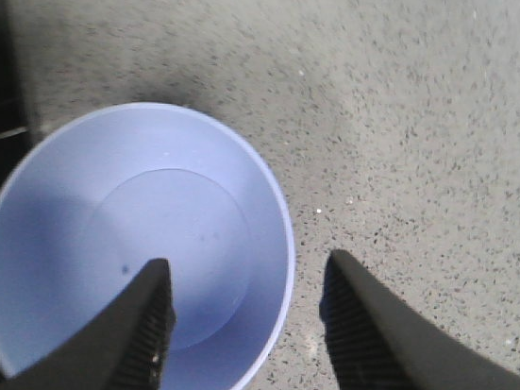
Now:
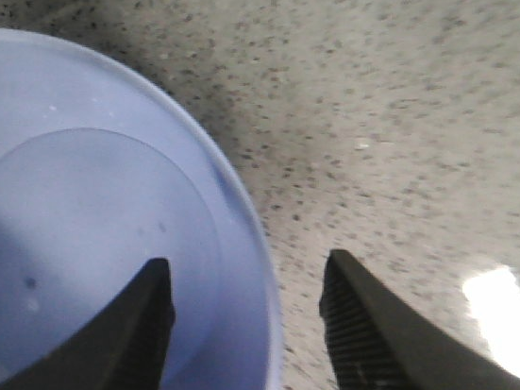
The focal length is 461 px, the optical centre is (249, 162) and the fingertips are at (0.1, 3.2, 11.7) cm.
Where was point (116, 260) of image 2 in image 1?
[184, 255]
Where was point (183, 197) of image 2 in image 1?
[234, 219]
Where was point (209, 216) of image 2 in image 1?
[249, 233]
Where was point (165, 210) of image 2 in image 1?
[220, 226]
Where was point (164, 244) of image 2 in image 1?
[216, 247]
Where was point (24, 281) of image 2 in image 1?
[121, 267]
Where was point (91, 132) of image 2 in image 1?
[184, 171]
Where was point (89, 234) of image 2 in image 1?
[170, 236]
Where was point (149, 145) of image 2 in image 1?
[218, 184]
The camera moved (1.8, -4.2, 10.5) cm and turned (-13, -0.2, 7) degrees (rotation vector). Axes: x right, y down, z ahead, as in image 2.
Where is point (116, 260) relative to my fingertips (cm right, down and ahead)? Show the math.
Same point in image 1: (184, 255)
Lens distortion: small
Corrected for the turn = (184, 255) rotated by (13, 0.2, -7) degrees = (192, 156)
Parallax in y = 156 - 260 = -104 px
Pixels from centre = 156 - 162 = -6 px
Depth = (focal length * move down - pixels from centre * move ahead) / parallax = (461 * (-4.2) - (-6) * 10.5) / (-104) = (-1936.2 - (-63)) / (-104) = -1873.2 / (-104) = 18.0 cm
Right of the camera = (x - centre x) * depth / focal length = (116 - 249) * 18.0 / 461 = -5.2 cm
Down from the camera = (y - centre y) * depth / focal length = (260 - 162) * 18.0 / 461 = 3.8 cm
Offset = (right, down, depth) - fingertips = (-5.2, 3.8, 18.0) - (0.1, 3.2, 11.7) = (-5.3, 0.6, 6.3) cm
Is that point where the fingertips would close? no
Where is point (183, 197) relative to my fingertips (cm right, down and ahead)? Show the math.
Same point in image 1: (234, 219)
Lens distortion: small
Corrected for the turn = (234, 219) rotated by (13, 0.2, -7) degrees = (236, 116)
Parallax in y = 116 - 197 = -81 px
Pixels from centre = 116 - 162 = -46 px
Depth = (focal length * move down - pixels from centre * move ahead) / parallax = (461 * (-4.2) - (-46) * 10.5) / (-81) = (-1936.2 - (-483)) / (-81) = -1453.2 / (-81) = 17.9 cm
Right of the camera = (x - centre x) * depth / focal length = (183 - 249) * 17.9 / 461 = -2.6 cm
Down from the camera = (y - centre y) * depth / focal length = (197 - 162) * 17.9 / 461 = 1.4 cm
Offset = (right, down, depth) - fingertips = (-2.6, 1.4, 17.9) - (0.1, 3.2, 11.7) = (-2.7, -1.8, 6.2) cm
Is that point where the fingertips would close? no
